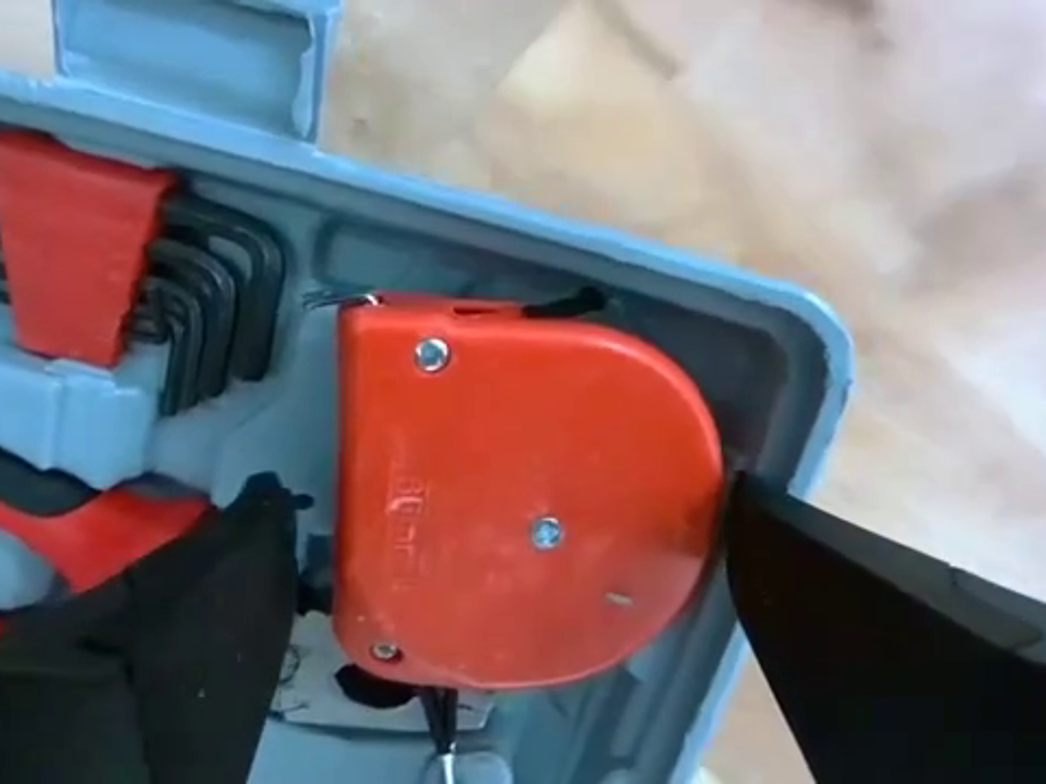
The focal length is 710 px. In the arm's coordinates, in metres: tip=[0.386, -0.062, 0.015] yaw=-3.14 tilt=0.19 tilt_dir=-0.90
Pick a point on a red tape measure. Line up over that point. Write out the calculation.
Red tape measure: at (519, 501)
Spot straight below the gripper: (522, 513)
Gap right in the image ~ 0.000 m
Gap up in the image ~ 0.006 m
Image right, in the arm's axes = (cos(yaw), sin(yaw)) = (cos(-3.14), sin(-3.14)) = (-1.000, -0.002)
Image up, in the arm's axes = (-sin(yaw), cos(yaw)) = (0.002, -1.000)
Move = gap right * image right + gap up * image up = 0.000 * (-1.000, -0.002) + 0.006 * (0.002, -1.000) = (0.000, -0.006) m
New position = tip + move = (0.386, -0.062) + (0.000, -0.006) = (0.386, -0.068) m
Distance to move = sqrt(0.000**2 + (-0.006)**2) = 0.006 m
Lined up before moving (within 0.02 m)? 0.006 < 0.02, so yes
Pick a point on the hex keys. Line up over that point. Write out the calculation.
Hex keys: at (173, 275)
Spot straight below the gripper: (522, 513)
Gap right in the image ~ -0.054 m
Gap up in the image ~ 0.036 m
Image right, in the arm's axes = (cos(yaw), sin(yaw)) = (cos(-3.14), sin(-3.14)) = (-1.000, -0.002)
Image up, in the arm's axes = (-sin(yaw), cos(yaw)) = (0.002, -1.000)
Move = gap right * image right + gap up * image up = -0.054 * (-1.000, -0.002) + 0.036 * (0.002, -1.000) = (0.054, -0.036) m
New position = tip + move = (0.386, -0.062) + (0.054, -0.036) = (0.440, -0.098) m
Distance to move = sqrt(0.054**2 + (-0.036)**2) = 0.065 m
Lined up before moving (within 0.02 m)? 0.065 >= 0.02, so no
